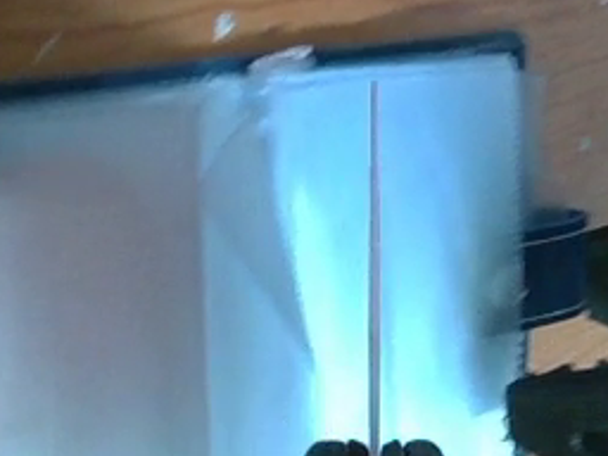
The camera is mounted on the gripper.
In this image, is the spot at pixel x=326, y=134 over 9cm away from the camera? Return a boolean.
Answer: true
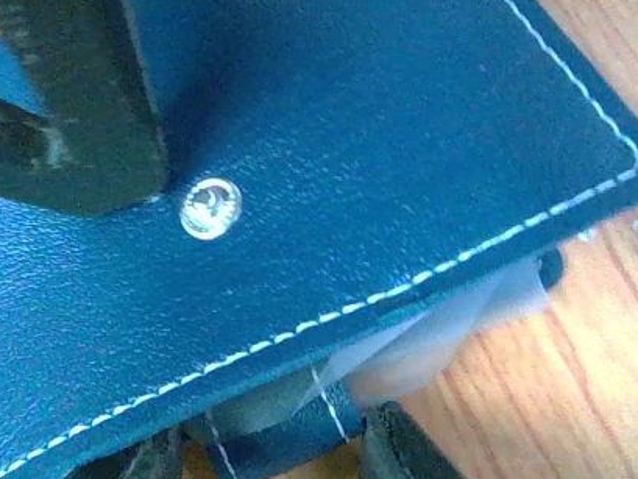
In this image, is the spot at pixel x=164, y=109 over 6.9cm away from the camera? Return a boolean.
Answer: true
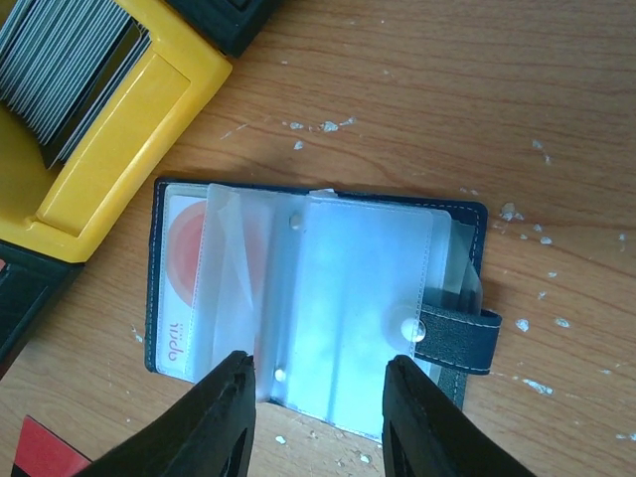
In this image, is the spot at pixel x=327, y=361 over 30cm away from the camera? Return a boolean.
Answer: false
